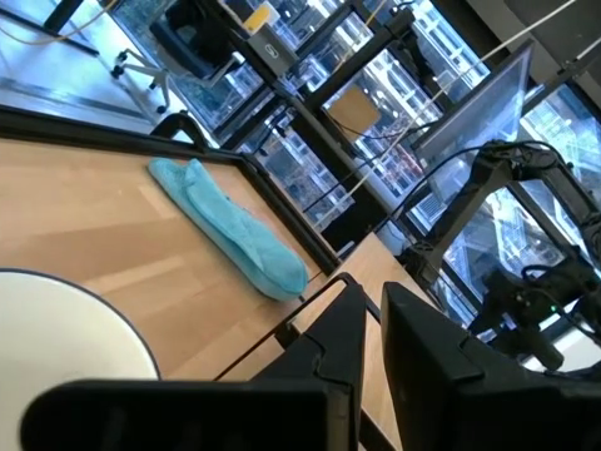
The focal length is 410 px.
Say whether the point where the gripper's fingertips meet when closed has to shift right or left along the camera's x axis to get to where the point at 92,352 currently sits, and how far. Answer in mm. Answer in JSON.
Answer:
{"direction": "left", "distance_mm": 93}

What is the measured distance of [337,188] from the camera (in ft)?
3.788

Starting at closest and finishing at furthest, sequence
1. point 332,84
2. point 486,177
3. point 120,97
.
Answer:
point 486,177
point 332,84
point 120,97

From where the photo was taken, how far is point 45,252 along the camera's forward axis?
299 mm

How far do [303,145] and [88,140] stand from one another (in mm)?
794

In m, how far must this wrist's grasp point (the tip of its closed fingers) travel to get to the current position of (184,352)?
0.270

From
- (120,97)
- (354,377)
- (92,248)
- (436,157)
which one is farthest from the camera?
(120,97)

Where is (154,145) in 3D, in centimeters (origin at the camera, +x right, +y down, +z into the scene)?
(-19.0, -10.4, 54.3)

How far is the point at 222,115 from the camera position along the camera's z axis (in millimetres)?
3593

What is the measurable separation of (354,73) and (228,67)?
2.336m

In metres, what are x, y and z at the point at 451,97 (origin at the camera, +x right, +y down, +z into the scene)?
(0.470, -0.399, 1.235)

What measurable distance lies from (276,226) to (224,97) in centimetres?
310.2

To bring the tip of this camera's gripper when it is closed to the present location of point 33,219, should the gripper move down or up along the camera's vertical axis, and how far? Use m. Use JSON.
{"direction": "up", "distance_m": 0.024}

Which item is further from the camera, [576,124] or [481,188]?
[576,124]

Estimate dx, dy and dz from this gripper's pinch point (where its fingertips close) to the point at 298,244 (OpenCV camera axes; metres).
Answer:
(-0.019, 0.016, 0.661)

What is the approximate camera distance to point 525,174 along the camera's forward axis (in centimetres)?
70.7

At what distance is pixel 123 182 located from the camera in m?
0.443

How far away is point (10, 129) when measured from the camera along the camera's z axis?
1.154 feet

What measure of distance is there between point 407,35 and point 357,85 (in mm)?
223

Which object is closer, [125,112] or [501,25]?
[501,25]

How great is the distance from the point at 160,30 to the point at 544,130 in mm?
2852

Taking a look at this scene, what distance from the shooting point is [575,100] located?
2.584 metres

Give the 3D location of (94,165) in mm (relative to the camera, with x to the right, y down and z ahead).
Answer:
(-207, -60, 422)

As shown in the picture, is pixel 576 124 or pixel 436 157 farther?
pixel 576 124

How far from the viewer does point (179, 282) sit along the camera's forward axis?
0.400 meters

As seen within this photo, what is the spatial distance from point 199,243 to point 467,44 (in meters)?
2.870

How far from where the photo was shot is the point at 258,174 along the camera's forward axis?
32.71 inches
